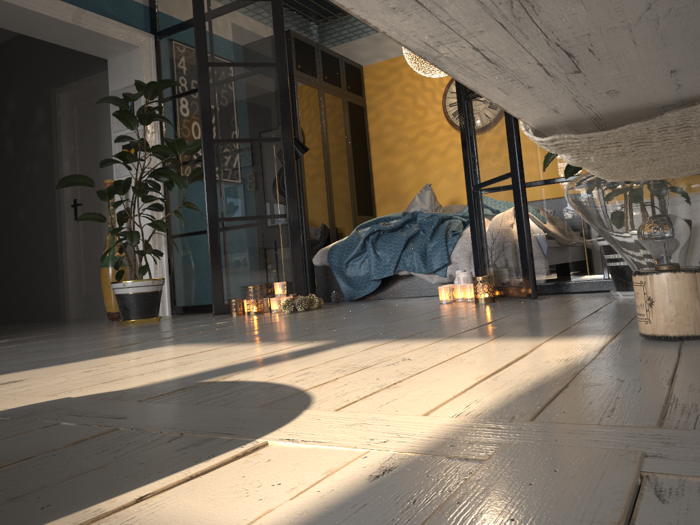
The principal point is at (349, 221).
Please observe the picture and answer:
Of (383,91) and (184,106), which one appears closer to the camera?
(184,106)

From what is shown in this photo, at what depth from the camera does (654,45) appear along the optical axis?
40cm

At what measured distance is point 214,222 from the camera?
416 centimetres

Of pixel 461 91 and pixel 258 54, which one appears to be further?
pixel 258 54

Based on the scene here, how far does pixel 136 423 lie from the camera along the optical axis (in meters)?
1.02

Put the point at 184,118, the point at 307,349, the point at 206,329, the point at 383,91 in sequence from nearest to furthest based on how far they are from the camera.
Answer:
the point at 307,349
the point at 206,329
the point at 184,118
the point at 383,91

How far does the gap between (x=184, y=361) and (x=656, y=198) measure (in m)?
1.36

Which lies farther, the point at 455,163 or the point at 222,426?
the point at 455,163

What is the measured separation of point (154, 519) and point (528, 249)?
8.81ft

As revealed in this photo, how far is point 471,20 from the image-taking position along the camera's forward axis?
33cm

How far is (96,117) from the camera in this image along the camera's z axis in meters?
5.86

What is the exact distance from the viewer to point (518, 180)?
3.08m

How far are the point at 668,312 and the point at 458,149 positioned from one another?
5.25 m

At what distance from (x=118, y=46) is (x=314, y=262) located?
7.84 ft

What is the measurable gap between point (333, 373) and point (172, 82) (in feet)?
11.5

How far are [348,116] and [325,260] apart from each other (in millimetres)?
2458

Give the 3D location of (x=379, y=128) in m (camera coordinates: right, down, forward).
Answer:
(0.35, -1.08, 7.03)

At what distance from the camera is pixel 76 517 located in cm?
61

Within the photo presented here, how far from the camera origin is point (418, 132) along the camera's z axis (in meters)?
6.77

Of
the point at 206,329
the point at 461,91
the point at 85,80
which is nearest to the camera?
the point at 206,329

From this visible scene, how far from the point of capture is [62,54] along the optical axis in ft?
19.6

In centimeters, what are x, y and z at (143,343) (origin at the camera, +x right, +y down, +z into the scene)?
(-87, 52, 255)

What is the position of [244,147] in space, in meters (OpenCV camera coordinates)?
(-0.75, -0.52, 4.28)
